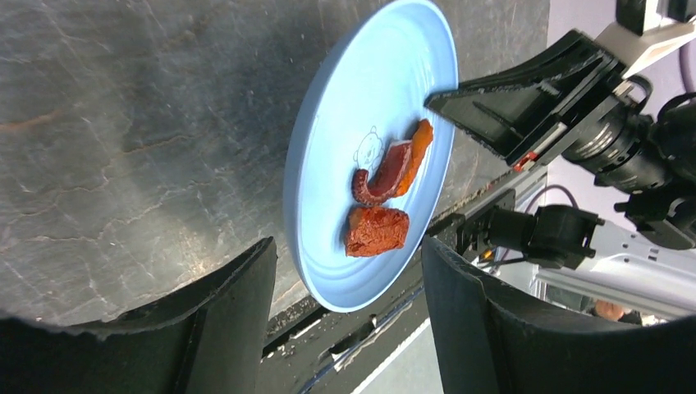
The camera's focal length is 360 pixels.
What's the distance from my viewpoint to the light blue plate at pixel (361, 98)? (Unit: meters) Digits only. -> 0.212
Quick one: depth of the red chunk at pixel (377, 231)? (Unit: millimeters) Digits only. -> 244
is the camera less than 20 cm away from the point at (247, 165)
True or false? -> false
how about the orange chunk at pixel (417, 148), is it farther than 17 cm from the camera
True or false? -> true
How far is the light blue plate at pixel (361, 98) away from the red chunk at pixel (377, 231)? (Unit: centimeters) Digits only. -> 8.9
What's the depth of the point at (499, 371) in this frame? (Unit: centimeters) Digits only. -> 6.9
